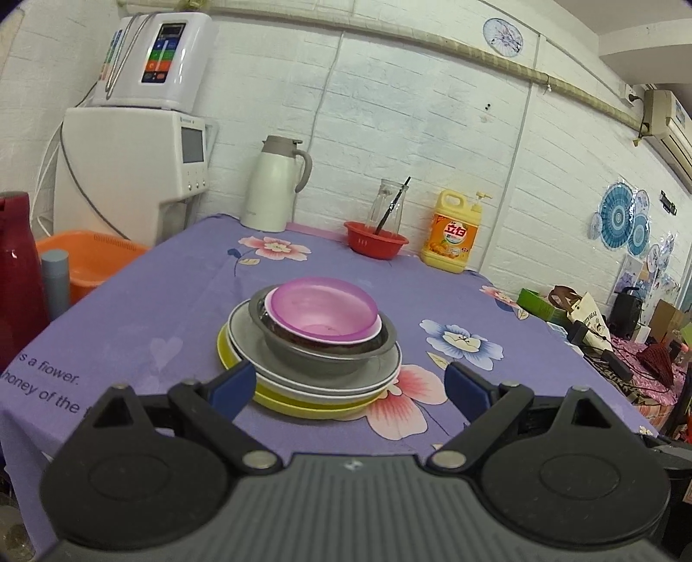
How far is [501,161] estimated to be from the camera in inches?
37.64

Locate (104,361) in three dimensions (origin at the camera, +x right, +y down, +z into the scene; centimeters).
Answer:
(-23.1, 6.8, 22.3)

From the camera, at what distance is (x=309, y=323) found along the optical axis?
0.28 metres

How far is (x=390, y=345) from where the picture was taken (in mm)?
291

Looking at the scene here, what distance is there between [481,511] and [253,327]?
289 mm

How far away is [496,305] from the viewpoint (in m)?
0.73

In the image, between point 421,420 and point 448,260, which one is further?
point 448,260

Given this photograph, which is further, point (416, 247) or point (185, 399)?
point (416, 247)

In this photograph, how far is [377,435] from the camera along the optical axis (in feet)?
0.84

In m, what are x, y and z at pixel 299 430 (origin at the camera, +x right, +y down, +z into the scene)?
(-0.047, 0.115, 0.239)

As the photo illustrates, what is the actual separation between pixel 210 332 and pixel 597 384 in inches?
24.42

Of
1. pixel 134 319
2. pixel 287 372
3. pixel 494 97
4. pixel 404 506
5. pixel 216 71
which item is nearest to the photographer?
pixel 404 506

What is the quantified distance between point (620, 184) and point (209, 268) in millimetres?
1582

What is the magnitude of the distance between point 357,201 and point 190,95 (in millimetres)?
591

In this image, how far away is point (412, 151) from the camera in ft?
3.02

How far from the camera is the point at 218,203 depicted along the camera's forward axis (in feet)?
2.96

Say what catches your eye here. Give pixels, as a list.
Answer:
- clear glass carafe [389,201]

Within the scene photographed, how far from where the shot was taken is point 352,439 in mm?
246
